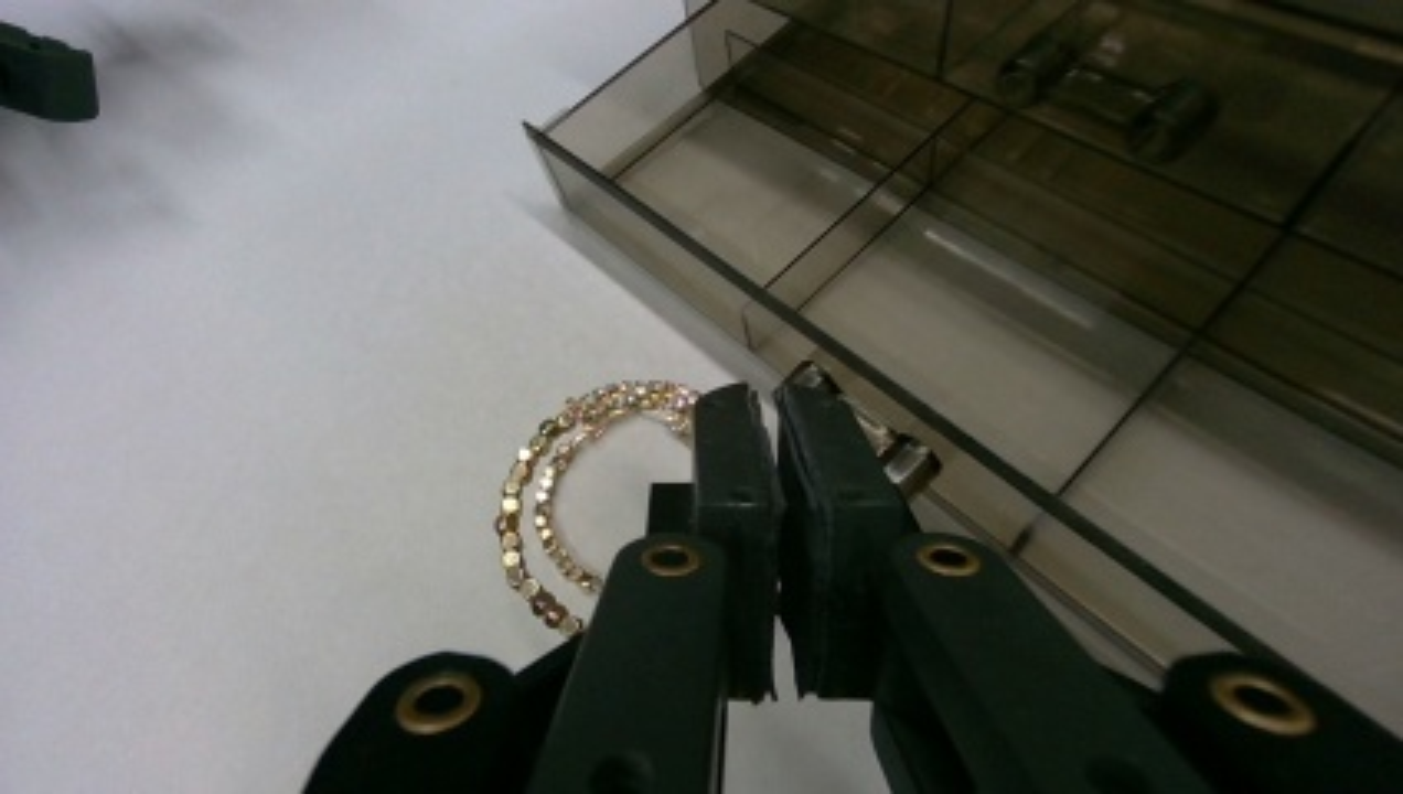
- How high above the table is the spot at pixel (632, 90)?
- 1 inch
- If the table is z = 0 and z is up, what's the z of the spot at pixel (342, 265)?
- 0 inches
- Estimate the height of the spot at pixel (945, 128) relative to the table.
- 1 inch
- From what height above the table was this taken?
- 6 inches
